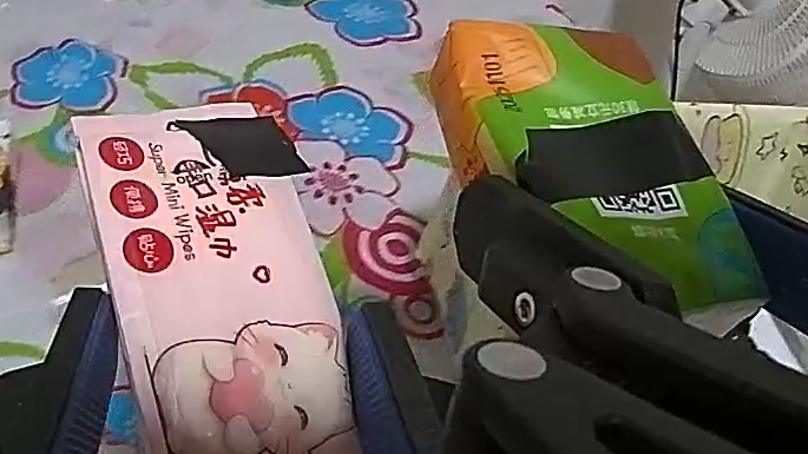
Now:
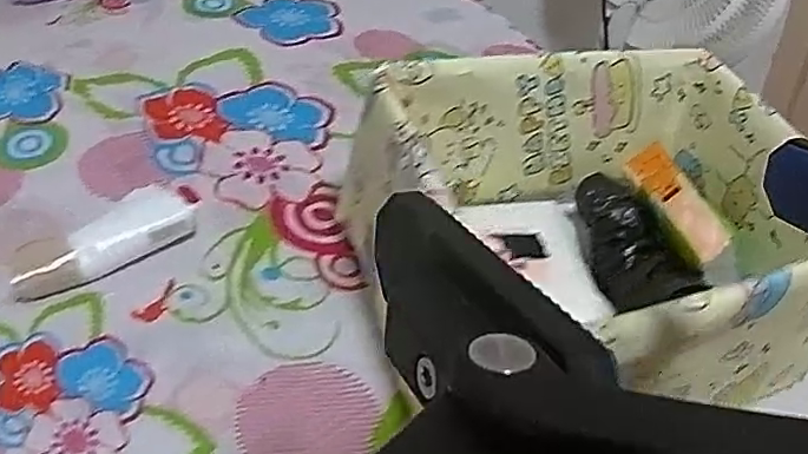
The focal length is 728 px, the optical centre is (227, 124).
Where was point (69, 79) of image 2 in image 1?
[126, 64]
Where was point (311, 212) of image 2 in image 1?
[386, 244]
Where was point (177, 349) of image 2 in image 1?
hidden
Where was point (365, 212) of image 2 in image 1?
[455, 263]
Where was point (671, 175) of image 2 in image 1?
hidden
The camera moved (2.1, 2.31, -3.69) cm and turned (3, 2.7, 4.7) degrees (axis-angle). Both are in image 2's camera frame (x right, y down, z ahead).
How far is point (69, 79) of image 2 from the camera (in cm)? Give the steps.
Match in image 1: (126, 64)
Lens distortion: small
Corrected for the turn = (126, 64) rotated by (-3, -2.7, -4.7) degrees = (88, 112)
Shift in y = 112 - 79 = 33 px
Pixels from centre = 112 - 124 = -12 px
Depth = (focal length * move down - pixels from centre * move ahead) / shift = (728 * 2.31 - (-12) * (-3.69)) / 33 = (1681.68 - 44.28) / 33 = 1637.4 / 33 = 49.6 cm
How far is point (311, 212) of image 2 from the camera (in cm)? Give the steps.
Match in image 1: (386, 244)
Lens distortion: small
Corrected for the turn = (386, 244) rotated by (-3, -2.7, -4.7) degrees = (363, 270)
Shift in y = 270 - 212 = 58 px
Pixels from centre = 270 - 124 = 146 px
Depth = (focal length * move down - pixels from centre * move ahead) / shift = (728 * 2.31 - 146 * (-3.69)) / 58 = (1681.68 - (-538.74)) / 58 = 2220.42 / 58 = 38.3 cm
